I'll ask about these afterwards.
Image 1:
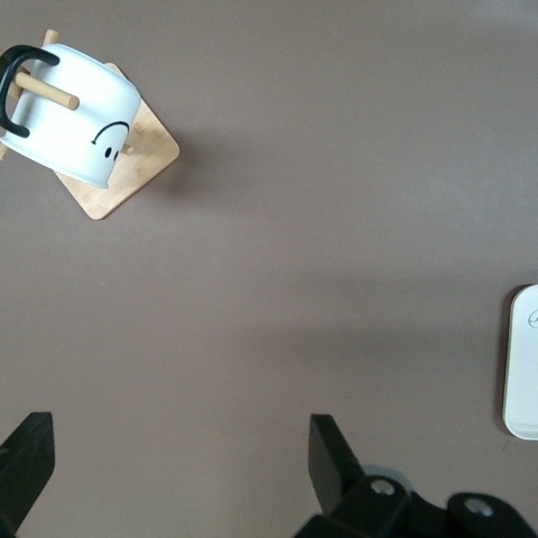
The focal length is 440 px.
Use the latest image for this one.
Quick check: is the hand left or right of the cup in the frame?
right
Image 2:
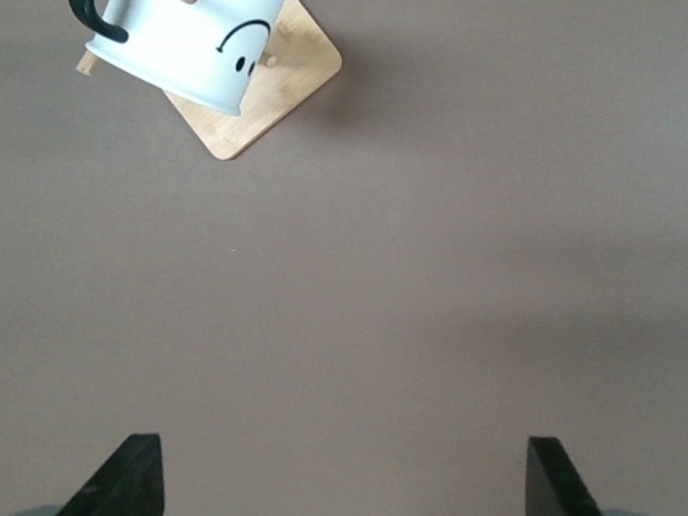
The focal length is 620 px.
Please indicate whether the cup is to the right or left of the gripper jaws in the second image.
left
